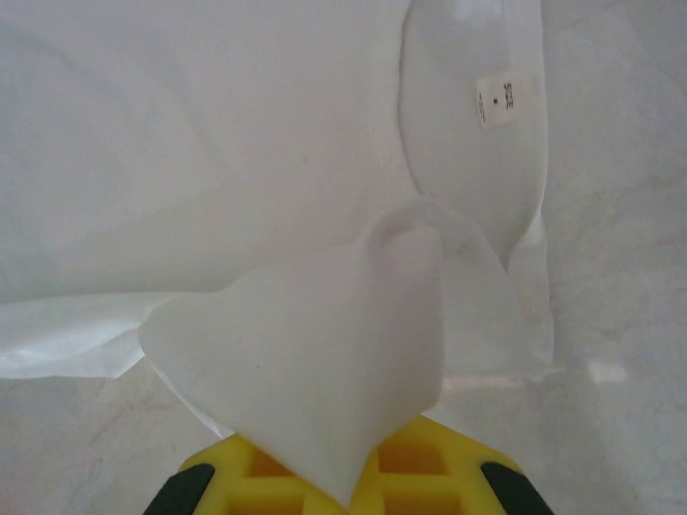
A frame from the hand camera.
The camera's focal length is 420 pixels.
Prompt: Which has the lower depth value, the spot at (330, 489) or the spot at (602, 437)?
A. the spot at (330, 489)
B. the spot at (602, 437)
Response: A

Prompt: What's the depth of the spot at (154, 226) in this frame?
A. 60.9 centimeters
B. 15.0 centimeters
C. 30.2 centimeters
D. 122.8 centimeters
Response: C

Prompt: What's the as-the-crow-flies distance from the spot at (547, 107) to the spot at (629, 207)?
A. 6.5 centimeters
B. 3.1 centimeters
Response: A

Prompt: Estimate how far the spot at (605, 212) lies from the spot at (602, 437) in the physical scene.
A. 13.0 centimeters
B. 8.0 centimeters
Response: A

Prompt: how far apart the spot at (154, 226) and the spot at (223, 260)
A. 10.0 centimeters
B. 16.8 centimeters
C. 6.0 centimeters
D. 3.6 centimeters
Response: C

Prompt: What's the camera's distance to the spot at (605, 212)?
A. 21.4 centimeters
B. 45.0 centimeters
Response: A

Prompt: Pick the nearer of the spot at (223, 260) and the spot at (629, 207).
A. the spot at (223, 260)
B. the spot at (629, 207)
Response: B

